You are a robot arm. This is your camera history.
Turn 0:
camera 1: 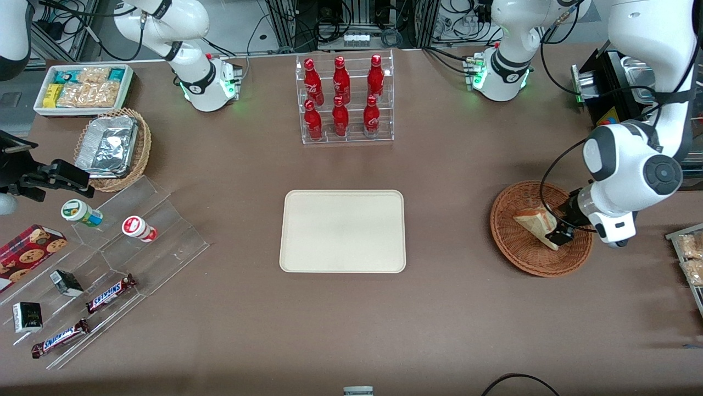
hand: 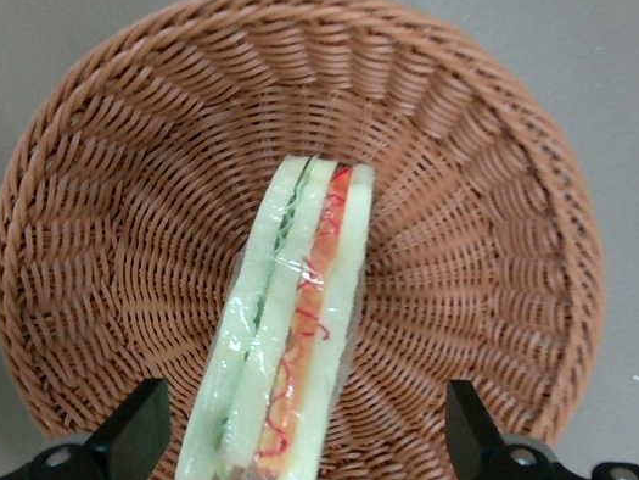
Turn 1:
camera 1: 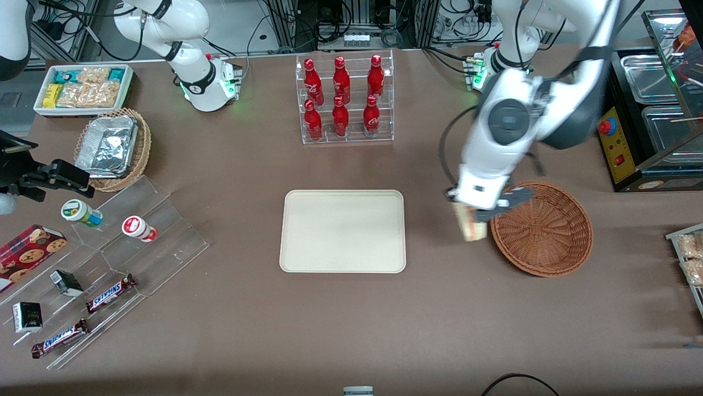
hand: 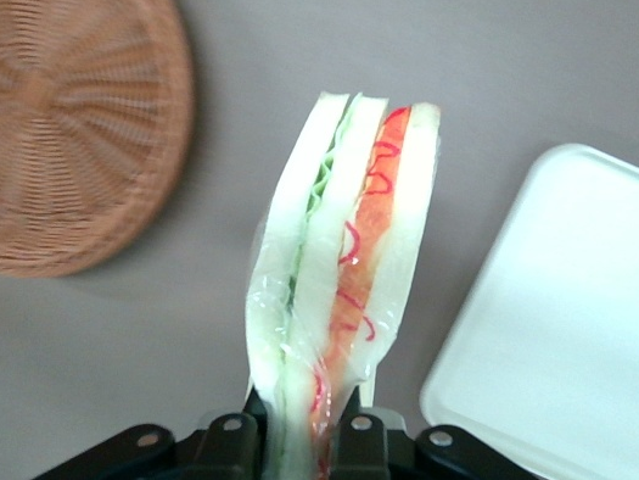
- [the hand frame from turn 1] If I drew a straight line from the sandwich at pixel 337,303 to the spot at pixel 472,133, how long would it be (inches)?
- 10.8 inches
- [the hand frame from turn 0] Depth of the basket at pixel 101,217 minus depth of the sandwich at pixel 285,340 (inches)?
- 3.3 inches
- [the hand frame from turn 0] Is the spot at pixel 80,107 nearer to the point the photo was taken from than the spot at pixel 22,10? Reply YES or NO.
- YES
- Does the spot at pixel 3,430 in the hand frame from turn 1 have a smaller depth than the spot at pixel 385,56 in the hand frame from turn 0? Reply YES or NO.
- NO
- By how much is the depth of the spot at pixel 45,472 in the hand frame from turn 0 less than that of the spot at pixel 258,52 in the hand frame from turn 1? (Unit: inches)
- 10.9 inches
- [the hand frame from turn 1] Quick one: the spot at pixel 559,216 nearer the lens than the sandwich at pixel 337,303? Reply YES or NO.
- NO
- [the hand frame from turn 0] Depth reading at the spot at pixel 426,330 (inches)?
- 10.3 inches
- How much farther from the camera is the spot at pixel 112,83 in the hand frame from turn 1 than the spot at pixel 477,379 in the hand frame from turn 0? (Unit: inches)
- 4.9 inches
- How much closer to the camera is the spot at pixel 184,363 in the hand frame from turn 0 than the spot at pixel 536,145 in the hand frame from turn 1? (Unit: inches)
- 3.0 inches
